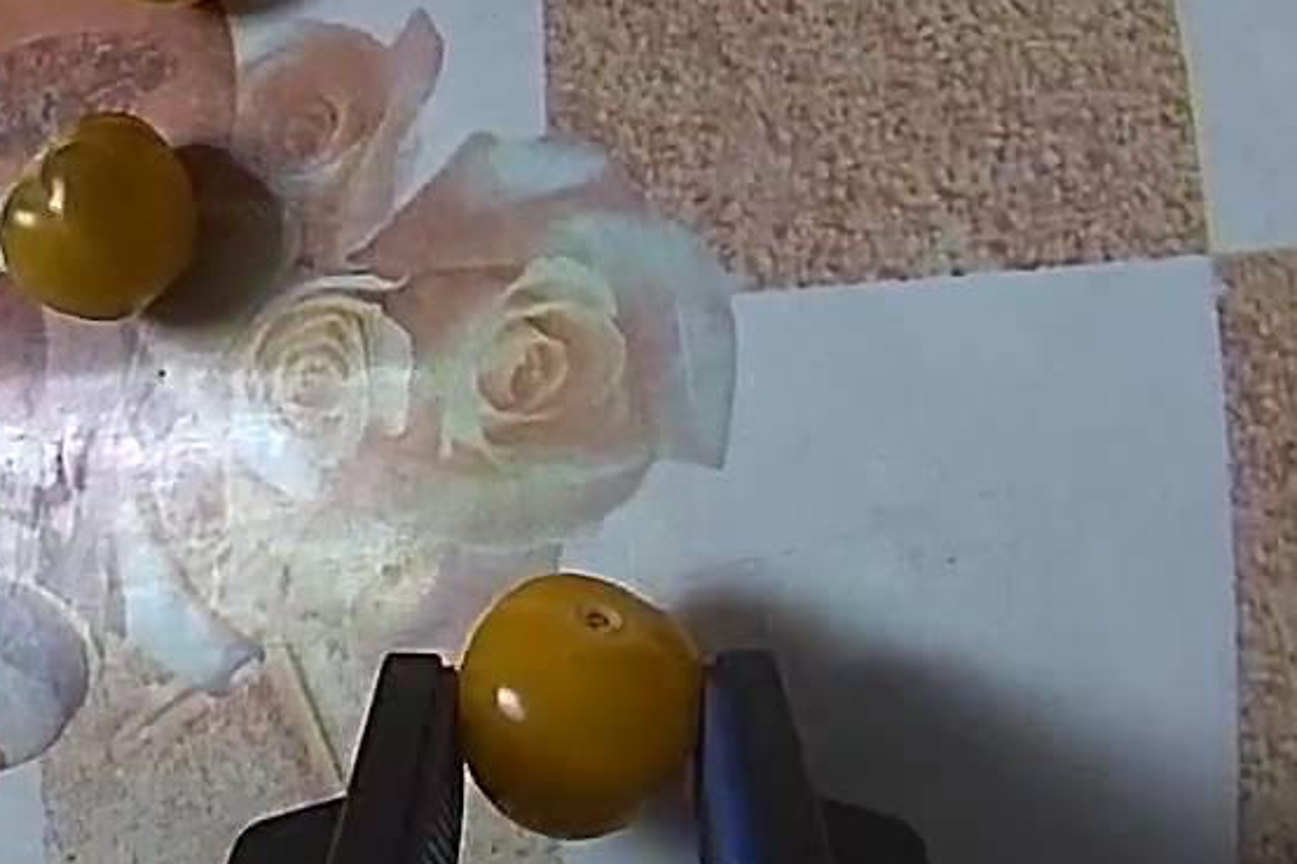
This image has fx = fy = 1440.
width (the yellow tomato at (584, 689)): 2.0 cm
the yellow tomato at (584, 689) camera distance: 11.3 cm
